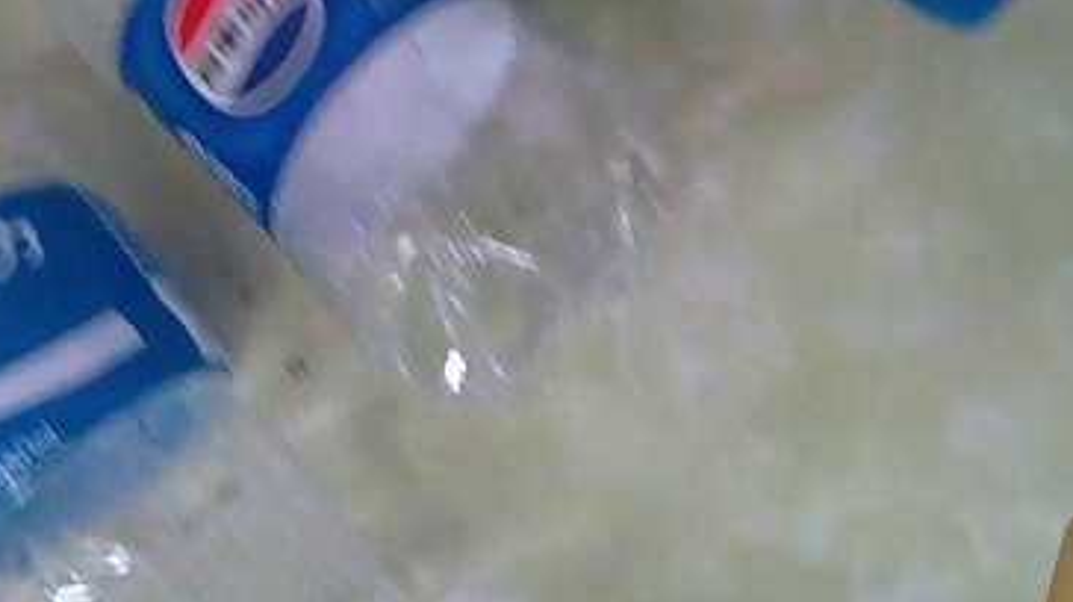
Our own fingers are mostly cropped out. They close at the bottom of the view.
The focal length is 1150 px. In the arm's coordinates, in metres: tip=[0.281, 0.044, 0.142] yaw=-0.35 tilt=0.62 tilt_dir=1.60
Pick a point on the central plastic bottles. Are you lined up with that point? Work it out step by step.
Central plastic bottles: at (313, 78)
Where the gripper would land if lowered vertically: (648, 418)
Error right in the image ≈ -0.041 m
Error up in the image ≈ 0.057 m
Image right, in the arm's axes = (cos(yaw), sin(yaw)) = (cos(-0.35), sin(-0.35)) = (0.939, -0.343)
Image up, in the arm's axes = (-sin(yaw), cos(yaw)) = (0.343, 0.939)
Move = error right · image right + error up · image up = -0.041 · (0.939, -0.343) + 0.057 · (0.343, 0.939) = (-0.019, 0.068) m
New position = tip + move = (0.281, 0.044) + (-0.019, 0.068) = (0.262, 0.112) m
Distance to move = √((-0.019)² + 0.068²) = 0.071 m
Lined up (within 0.02 m)? 0.071 ≥ 0.02, so no
